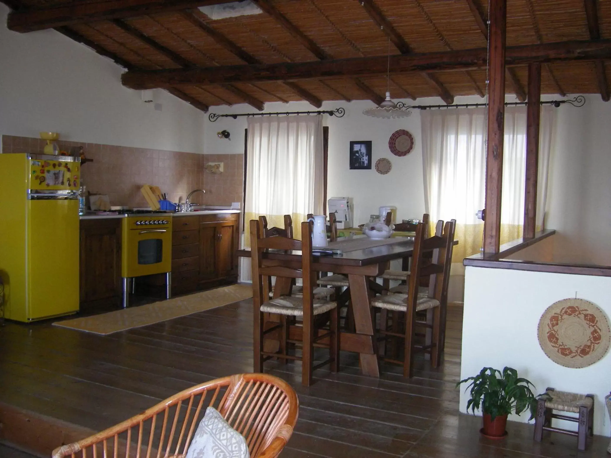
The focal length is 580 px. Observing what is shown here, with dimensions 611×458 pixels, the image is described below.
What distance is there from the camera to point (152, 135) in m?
7.14

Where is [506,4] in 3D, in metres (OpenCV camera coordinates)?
(1.40, -1.56, 4.05)

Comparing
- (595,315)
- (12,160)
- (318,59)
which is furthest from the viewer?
(318,59)

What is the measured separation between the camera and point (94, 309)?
5758 mm

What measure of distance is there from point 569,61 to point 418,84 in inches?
66.2

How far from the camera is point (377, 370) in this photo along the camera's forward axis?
3797 millimetres

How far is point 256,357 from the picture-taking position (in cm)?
382

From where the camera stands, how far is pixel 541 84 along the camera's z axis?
231 inches

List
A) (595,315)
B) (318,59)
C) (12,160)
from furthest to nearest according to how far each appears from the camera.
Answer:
1. (318,59)
2. (12,160)
3. (595,315)

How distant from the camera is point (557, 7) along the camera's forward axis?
444 cm

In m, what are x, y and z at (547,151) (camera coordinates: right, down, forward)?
(2.47, -0.79, 5.97)

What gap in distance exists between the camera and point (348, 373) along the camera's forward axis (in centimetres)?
387

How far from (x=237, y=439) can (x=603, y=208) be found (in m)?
5.46

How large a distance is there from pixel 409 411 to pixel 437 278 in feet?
3.81

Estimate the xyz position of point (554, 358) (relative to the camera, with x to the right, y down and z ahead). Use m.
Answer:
(1.27, 0.66, 2.98)

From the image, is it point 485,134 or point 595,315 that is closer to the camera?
point 595,315

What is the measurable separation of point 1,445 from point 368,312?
2.19m

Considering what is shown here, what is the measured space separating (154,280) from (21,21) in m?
2.94

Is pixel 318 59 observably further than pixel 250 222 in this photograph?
Yes

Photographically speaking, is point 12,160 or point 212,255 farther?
point 212,255

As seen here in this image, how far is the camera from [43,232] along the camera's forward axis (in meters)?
5.07

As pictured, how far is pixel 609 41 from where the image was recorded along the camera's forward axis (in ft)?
15.3

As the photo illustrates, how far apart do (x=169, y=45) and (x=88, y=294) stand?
271cm
